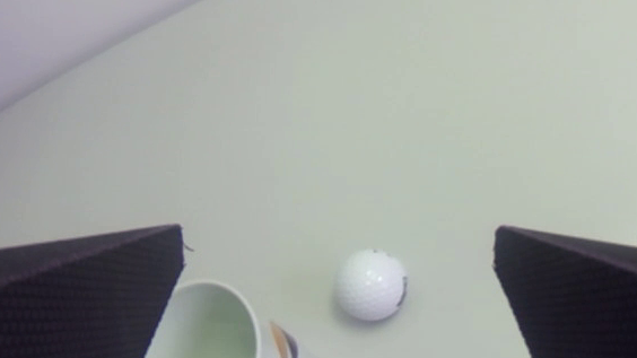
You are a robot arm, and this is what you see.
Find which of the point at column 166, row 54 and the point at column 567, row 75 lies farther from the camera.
the point at column 166, row 54

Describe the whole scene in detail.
A white golf ball with a dark mark on its side rests on a plain, pale surface. To its left, a white cup with a coloured pattern on its outside is partly cut off by the bottom edge of the picture. Two dark, ridged gripper fingers reach in from the lower left and right.

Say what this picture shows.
A golf ball and a white cup sit on a pale surface between the two dark fingers of a gripper.

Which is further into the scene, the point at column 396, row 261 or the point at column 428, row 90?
the point at column 428, row 90

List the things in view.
Golf ball, white cup, two gripper fingers, pale surface

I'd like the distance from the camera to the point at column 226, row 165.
about 17.6 inches

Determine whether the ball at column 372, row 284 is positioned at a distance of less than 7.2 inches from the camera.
no

